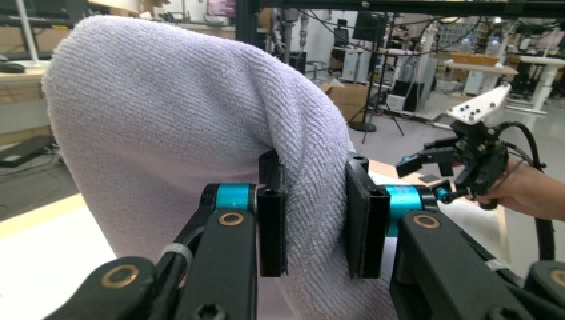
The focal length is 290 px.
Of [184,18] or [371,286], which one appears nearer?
[371,286]

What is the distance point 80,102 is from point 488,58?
12.164 ft

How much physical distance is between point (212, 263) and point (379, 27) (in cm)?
372.8

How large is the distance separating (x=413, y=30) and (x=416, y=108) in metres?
1.22

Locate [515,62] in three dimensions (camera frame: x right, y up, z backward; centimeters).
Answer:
(297.9, 125.8, -368.1)

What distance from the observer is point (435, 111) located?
3429mm

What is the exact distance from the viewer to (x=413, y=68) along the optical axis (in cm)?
325.9

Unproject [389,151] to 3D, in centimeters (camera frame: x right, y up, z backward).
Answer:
(87.8, 7.1, -237.4)

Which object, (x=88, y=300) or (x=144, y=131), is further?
(x=144, y=131)

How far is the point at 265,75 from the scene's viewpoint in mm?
93

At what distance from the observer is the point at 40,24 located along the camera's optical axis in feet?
4.69

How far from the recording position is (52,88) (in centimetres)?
8.9

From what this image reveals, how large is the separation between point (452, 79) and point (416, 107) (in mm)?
1701

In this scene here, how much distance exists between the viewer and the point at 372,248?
7.9 centimetres

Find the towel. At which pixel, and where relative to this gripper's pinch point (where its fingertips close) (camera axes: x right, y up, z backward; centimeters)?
(165, 120), offset (-5.4, 2.2, 0.4)

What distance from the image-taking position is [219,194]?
83 mm

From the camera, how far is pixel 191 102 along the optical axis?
0.10m

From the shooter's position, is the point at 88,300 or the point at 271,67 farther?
the point at 271,67
